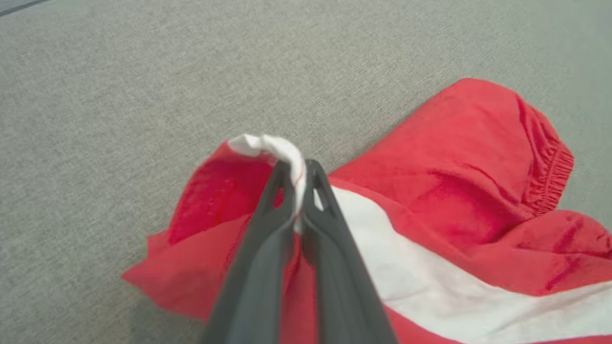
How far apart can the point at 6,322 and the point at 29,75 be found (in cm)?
14.1

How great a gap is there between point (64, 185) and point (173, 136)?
0.064m

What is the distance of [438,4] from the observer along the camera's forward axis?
1.087ft

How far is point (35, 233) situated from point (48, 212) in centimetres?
1.2

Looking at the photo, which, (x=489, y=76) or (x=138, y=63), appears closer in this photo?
(x=138, y=63)

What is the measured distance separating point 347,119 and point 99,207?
17.1 cm

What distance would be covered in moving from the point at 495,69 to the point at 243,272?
35.3 cm

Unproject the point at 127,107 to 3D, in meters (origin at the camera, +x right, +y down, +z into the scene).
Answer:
(-0.112, -0.040, 0.192)

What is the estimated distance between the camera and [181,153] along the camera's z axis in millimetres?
193

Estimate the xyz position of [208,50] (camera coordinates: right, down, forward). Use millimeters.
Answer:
(-71, -89, 224)

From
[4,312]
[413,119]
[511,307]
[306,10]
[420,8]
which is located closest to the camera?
[4,312]

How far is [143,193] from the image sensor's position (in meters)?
0.178

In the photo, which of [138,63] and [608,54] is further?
[608,54]

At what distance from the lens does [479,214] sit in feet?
0.686

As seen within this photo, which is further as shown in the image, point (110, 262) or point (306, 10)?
point (306, 10)

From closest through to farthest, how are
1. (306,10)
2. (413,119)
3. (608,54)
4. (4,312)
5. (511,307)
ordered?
(4,312), (511,307), (413,119), (306,10), (608,54)

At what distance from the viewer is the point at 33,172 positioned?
0.538 feet

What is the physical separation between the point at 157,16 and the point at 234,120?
0.103m

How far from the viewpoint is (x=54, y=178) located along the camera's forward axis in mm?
166

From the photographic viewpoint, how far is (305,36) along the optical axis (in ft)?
0.842

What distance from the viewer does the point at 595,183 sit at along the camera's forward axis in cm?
33.6

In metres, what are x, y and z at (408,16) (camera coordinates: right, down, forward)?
(0.099, -0.151, 0.307)

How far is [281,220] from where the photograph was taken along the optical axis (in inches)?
3.12
